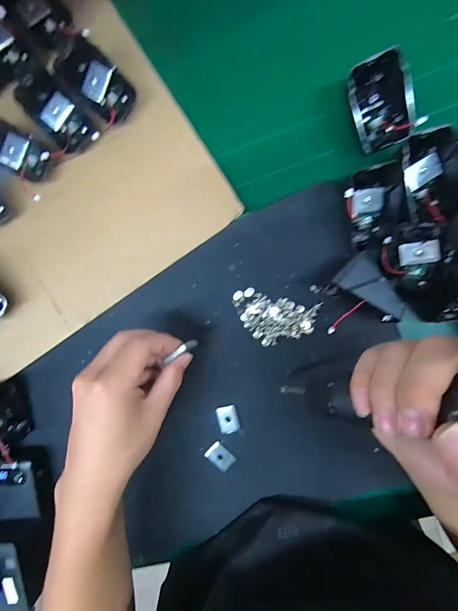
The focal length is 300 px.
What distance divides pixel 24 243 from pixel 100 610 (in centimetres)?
34.5

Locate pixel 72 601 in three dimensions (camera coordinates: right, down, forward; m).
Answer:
(-0.116, 0.220, 0.223)

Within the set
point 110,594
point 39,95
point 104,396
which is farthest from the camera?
point 39,95

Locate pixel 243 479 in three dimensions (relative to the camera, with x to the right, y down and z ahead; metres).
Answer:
(0.015, 0.184, 0.318)

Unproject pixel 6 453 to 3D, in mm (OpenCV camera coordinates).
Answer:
(-238, 158, 321)

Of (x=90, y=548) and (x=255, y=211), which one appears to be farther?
(x=255, y=211)

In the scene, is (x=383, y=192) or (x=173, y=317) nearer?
(x=383, y=192)

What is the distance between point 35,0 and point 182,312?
0.333 meters

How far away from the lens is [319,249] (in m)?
0.282

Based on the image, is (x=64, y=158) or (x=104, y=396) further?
(x=64, y=158)

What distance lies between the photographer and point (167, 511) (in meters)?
0.334

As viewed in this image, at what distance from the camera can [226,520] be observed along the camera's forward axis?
0.326m

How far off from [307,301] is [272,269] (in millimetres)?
46

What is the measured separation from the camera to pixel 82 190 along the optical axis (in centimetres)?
30.9

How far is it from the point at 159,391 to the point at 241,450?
5.08 inches

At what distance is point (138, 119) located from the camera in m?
0.306

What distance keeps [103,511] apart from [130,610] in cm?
12.8

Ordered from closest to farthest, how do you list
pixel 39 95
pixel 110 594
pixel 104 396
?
1. pixel 104 396
2. pixel 110 594
3. pixel 39 95

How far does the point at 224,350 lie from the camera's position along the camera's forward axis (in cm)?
30.9

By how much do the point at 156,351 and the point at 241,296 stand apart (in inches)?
3.95

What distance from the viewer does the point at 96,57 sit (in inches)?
10.94

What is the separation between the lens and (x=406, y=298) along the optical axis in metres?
0.281

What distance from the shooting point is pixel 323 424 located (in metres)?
0.297
